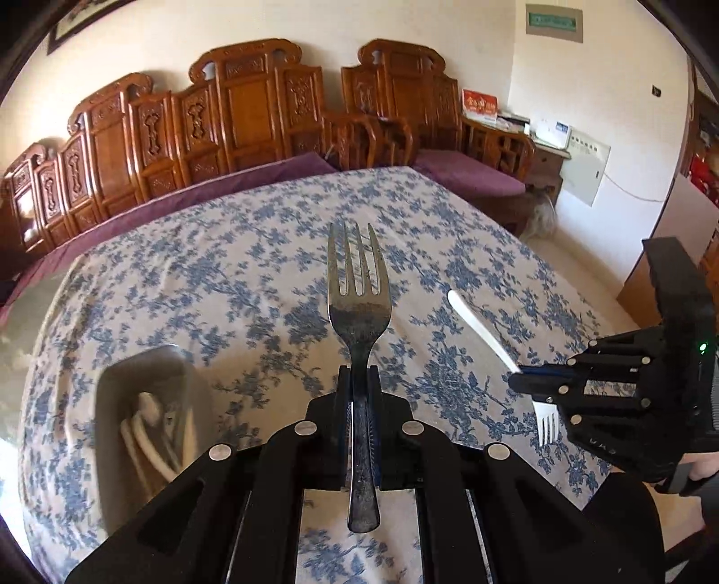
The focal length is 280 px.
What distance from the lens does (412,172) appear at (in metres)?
0.70

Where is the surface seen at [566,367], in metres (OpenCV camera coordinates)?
(0.151, 0.045, 0.156)

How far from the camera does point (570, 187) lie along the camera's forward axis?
4.046ft

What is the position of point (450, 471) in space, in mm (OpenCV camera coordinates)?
(24, 44, 61)

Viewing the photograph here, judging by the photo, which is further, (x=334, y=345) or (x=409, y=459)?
(x=334, y=345)

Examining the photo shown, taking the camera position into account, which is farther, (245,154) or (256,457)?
(245,154)

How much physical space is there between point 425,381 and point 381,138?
2.361 feet

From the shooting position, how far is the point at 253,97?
90.5cm

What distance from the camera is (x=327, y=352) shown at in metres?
0.29

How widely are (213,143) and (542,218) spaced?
1856 mm

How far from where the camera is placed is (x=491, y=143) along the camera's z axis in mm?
1133

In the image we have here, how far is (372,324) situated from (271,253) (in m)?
0.32

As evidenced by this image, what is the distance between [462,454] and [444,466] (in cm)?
1.3

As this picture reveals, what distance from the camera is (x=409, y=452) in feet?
0.24

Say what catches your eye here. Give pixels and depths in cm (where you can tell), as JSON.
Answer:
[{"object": "metal fork", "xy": [359, 309]}, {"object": "purple-cushioned bench", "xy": [466, 172], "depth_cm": 100.3}, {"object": "white fork", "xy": [482, 331]}, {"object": "holder", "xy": [149, 404], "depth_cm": 20.8}]

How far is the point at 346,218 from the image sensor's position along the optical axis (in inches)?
19.20

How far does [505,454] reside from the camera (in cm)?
6.4

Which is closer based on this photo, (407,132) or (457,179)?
(407,132)
